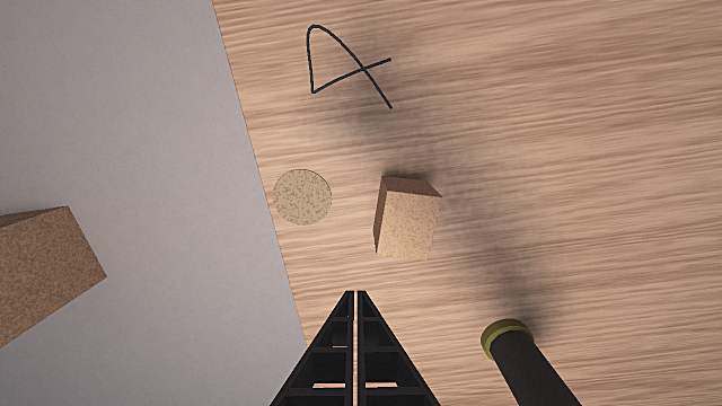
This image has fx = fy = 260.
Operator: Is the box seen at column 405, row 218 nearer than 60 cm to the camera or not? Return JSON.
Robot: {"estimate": true}
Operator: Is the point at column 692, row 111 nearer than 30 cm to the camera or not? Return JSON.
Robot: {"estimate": false}
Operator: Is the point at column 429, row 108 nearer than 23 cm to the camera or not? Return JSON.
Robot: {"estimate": false}
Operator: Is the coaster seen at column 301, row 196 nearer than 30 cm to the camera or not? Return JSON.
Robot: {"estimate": false}
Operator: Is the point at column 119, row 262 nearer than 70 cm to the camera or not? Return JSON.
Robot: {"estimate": false}
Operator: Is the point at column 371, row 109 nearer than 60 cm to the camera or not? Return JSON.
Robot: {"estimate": true}
